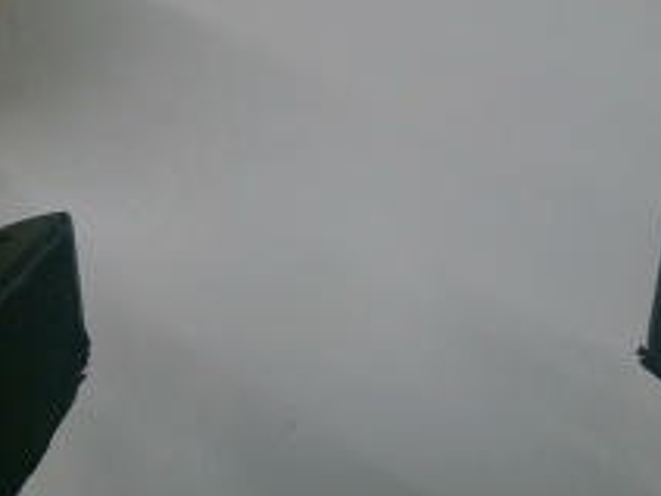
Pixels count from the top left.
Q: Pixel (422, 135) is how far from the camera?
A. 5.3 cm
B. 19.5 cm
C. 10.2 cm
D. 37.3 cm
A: B.
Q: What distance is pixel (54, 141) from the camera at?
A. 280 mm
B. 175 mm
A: B.
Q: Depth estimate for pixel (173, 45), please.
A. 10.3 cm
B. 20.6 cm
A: B.
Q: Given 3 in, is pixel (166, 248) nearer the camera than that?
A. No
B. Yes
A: A.
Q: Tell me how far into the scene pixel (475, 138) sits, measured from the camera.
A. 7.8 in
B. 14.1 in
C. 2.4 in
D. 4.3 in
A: A.
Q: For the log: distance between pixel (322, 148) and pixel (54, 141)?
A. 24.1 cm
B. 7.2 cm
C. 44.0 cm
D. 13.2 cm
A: B.
